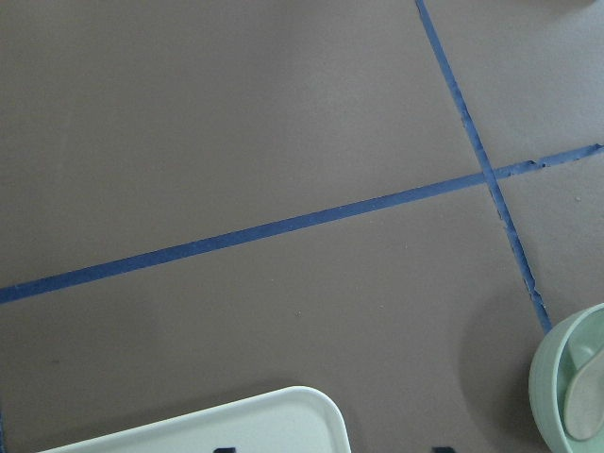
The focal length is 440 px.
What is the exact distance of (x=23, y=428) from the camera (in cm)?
27.2

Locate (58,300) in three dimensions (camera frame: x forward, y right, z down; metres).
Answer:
(0.293, -0.163, 0.048)

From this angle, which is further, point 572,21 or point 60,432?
point 572,21

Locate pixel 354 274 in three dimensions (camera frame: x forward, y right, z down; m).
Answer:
(0.339, 0.040, 0.035)

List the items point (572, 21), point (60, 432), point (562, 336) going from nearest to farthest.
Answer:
point (60, 432), point (562, 336), point (572, 21)

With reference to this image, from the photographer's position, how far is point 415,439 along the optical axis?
1.047 ft

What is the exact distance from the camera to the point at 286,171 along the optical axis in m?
0.348

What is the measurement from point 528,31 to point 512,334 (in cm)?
29.6

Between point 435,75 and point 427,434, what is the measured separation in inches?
11.88

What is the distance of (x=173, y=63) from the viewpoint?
13.75 inches

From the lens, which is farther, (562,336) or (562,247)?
(562,247)

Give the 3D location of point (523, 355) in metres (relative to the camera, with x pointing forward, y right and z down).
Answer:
(0.351, 0.177, 0.101)

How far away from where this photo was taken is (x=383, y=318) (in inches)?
13.22

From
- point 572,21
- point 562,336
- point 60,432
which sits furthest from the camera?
point 572,21

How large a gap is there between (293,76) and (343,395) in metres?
0.256

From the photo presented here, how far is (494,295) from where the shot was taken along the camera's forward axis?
0.358 m

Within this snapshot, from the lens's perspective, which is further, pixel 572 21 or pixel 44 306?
pixel 572 21

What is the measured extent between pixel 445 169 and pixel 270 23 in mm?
196

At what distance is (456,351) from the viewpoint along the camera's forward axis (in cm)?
34.1

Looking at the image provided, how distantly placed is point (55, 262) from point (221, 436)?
6.39 inches

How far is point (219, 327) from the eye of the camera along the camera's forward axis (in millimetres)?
310

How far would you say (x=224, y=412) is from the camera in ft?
0.962

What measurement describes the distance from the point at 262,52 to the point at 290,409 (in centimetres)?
28.1
